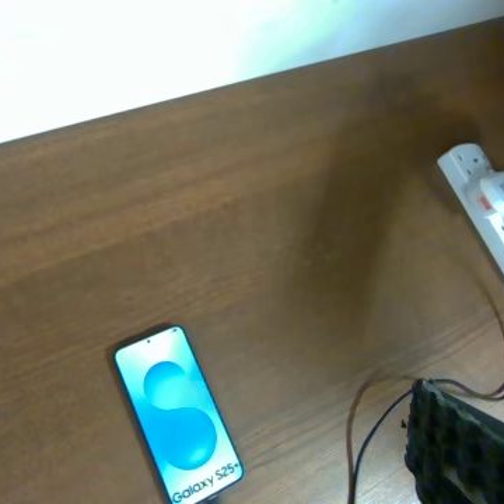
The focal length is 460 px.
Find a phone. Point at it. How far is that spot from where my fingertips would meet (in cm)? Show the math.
Where the fingertips would meet: at (192, 414), depth ≈ 9.5 cm
Phone: at (198, 462), depth ≈ 42.4 cm
Ahead = object depth − fingertip depth = 42.4 − 9.5 = 32.9 cm
Right of the fingertips ≈ 0.1 cm
Down from the fingertips ≈ 16.2 cm
Straight-line distance = √(ahead² + right² + down²) = √(32.9² + 0.1² + 16.2²) = 36.7 cm
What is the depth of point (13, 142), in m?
0.492
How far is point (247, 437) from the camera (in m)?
0.450
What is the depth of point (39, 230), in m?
0.468
